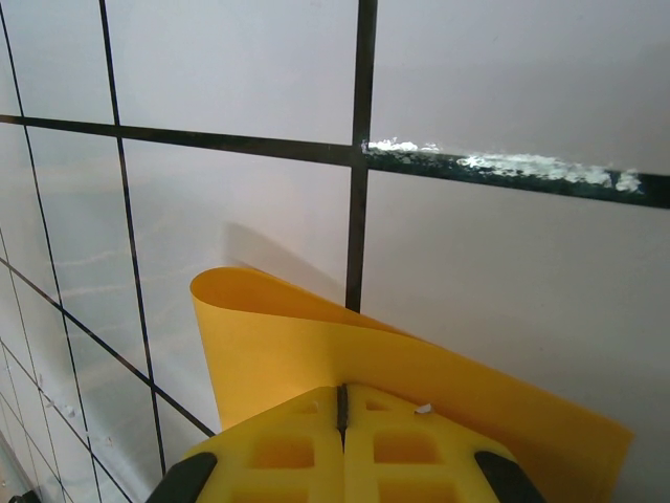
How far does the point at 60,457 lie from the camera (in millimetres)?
331

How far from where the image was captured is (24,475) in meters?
0.494

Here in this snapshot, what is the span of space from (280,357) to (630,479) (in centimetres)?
7.2

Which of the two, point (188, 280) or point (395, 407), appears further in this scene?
point (188, 280)

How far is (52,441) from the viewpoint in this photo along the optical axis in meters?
0.335

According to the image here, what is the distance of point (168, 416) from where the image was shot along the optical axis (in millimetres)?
165

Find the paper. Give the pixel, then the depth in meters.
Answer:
(283,346), 0.100 meters

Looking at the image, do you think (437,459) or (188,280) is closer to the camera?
(437,459)

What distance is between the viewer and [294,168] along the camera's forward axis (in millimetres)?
88

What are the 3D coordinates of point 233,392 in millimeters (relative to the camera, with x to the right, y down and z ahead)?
(-30, 40, 122)

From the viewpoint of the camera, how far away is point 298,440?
7.0 centimetres

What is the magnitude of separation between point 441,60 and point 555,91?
0.018 metres

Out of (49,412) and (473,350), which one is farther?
(49,412)

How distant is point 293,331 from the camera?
9.6cm

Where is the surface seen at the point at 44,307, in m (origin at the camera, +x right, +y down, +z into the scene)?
(-0.179, 0.032, 0.252)

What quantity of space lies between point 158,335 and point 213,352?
0.044 meters

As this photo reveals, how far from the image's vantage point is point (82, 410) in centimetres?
25.2

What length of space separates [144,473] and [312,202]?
0.612ft
